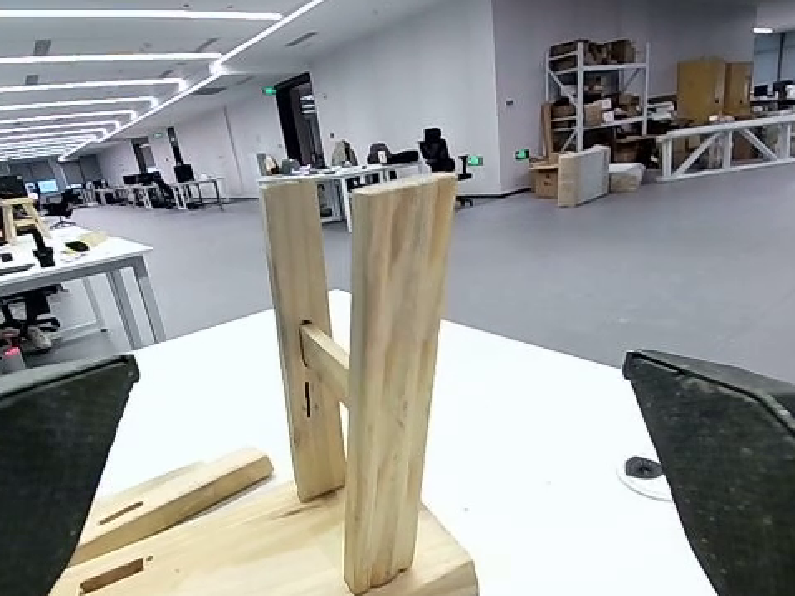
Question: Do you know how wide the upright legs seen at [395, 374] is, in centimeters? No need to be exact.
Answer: 4 centimeters

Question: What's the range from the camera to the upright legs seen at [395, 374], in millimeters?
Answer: 216 millimeters

